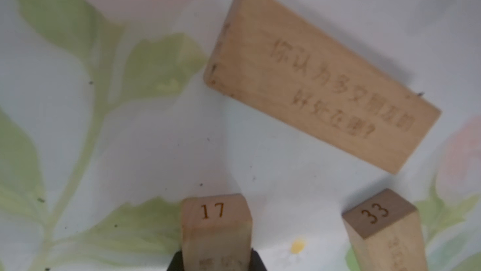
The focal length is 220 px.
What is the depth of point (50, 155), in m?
0.073
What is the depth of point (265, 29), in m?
0.056
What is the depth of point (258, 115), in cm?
7.9
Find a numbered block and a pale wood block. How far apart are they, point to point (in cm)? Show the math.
Numbered block: at (382, 223), depth: about 9.2 cm
Pale wood block: at (215, 218), depth: about 7.7 cm
Gap across the image: about 6.9 cm
Depth gap = 9.2 - 7.7 = 1.5 cm
Straight-line distance = sqrt(gap across the image^2 + depth gap^2) = sqrt(6.9^2 + 1.5^2) = 7.1 cm
